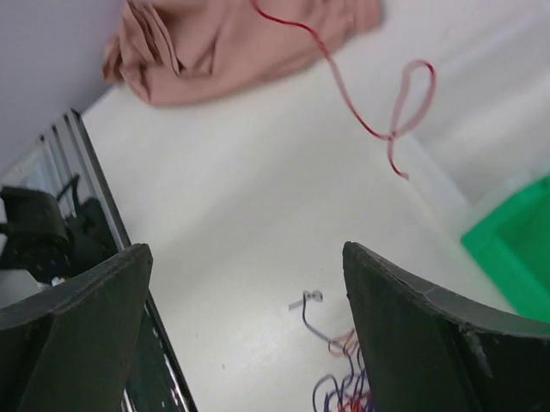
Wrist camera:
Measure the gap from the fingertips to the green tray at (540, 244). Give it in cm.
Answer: 28.4 cm.
